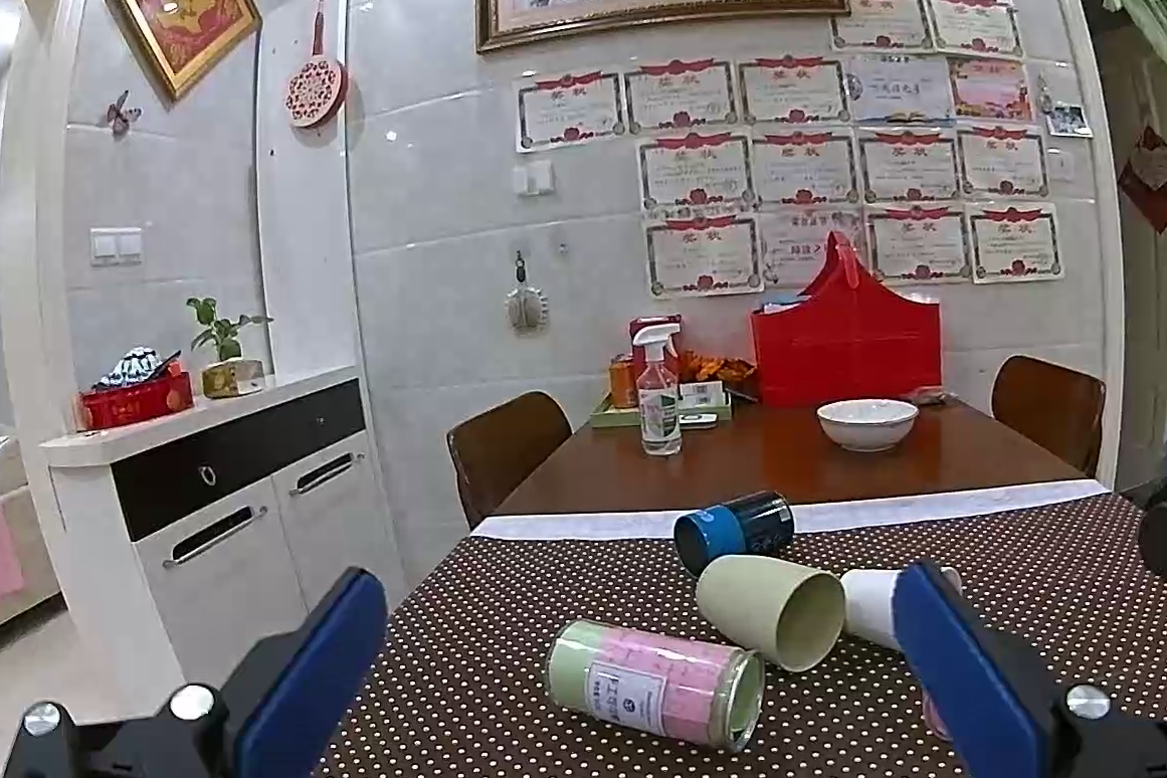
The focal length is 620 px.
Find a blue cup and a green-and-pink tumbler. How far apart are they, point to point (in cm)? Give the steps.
Blue cup: pixel (733, 530), depth: about 58.8 cm
Green-and-pink tumbler: pixel (654, 684), depth: about 35.4 cm
Gap across the image: about 9.6 cm
Depth gap = 58.8 - 35.4 = 23.4 cm
Straight-line distance = sqrt(gap across the image^2 + depth gap^2) = sqrt(9.6^2 + 23.4^2) = 25.3 cm
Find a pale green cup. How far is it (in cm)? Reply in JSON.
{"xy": [770, 613], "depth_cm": 41.3}
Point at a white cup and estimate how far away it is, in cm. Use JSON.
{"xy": [873, 603], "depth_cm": 42.9}
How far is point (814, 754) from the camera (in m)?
0.340
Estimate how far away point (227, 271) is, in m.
1.511
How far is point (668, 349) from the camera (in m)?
1.082
